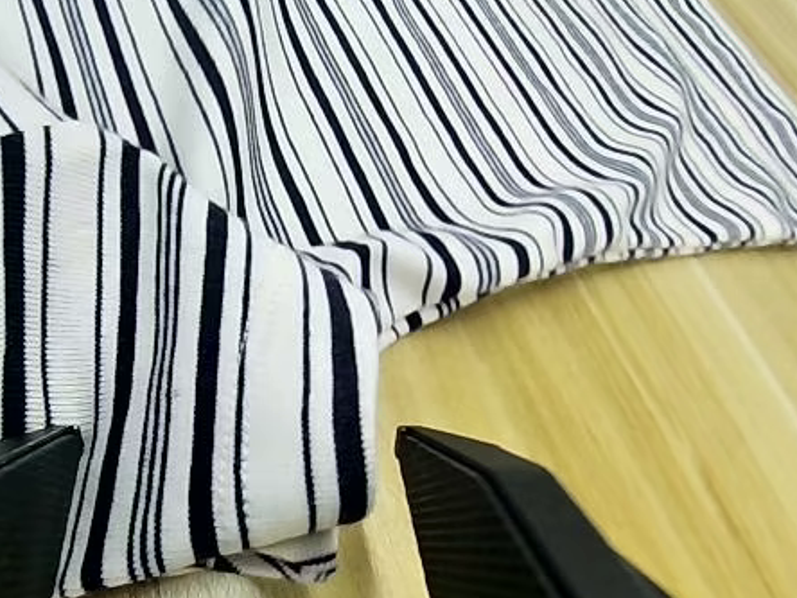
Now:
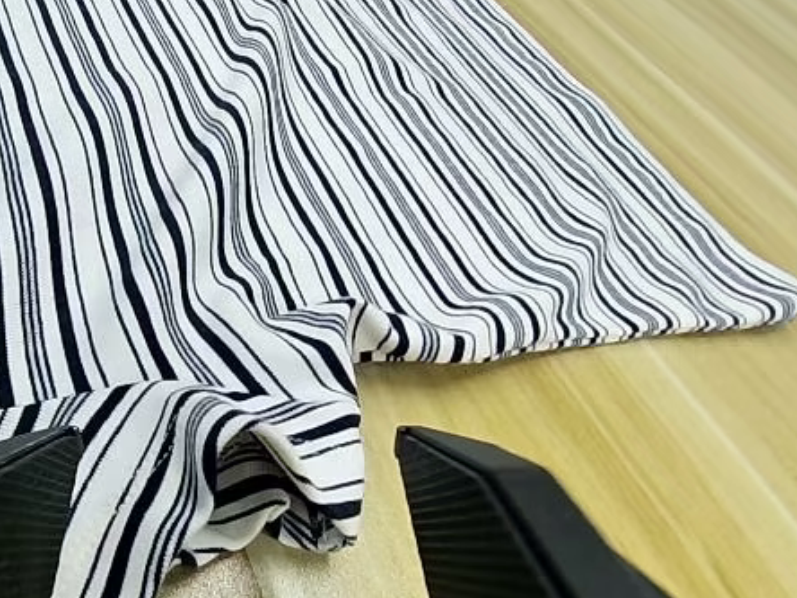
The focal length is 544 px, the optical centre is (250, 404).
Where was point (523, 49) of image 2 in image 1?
out of view
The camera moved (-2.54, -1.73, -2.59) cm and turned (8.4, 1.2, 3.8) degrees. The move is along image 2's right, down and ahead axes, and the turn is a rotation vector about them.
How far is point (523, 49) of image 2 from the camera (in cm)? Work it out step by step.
In image 1: out of view, so can't triangulate
Depth by eye ≈ 31.8 cm
